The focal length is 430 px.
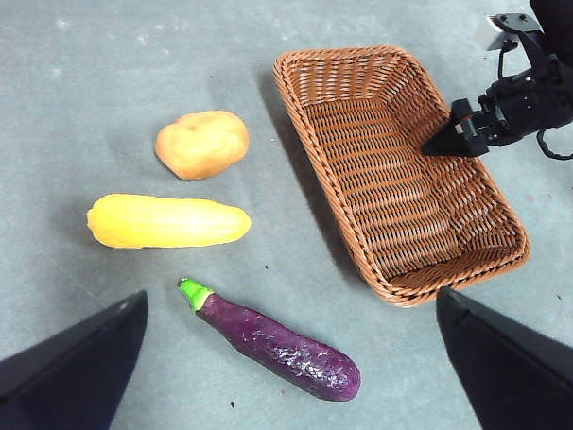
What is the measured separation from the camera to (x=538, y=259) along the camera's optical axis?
1.678 feet

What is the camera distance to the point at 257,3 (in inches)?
23.19

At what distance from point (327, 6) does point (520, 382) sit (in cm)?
63.8

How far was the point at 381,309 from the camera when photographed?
0.42 m

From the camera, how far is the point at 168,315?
36.2cm

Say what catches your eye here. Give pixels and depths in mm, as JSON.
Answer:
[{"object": "potato", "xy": [202, 144], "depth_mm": 391}]

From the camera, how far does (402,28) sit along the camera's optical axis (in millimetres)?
658

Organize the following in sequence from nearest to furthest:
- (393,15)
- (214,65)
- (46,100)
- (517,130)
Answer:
(517,130), (46,100), (214,65), (393,15)

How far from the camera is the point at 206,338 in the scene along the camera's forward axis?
0.36 meters

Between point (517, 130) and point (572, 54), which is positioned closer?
point (572, 54)

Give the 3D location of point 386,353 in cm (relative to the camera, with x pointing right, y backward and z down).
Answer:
(9.3, -40.0, 13.0)

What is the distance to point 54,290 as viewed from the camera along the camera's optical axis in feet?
1.14

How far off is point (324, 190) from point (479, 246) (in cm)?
18.8

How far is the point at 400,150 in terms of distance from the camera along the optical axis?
1.706 feet

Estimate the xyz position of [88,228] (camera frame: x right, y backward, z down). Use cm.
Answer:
(-17.2, -37.9, 1.2)

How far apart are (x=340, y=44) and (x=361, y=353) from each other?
0.42 meters

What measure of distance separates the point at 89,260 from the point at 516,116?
15.63 inches
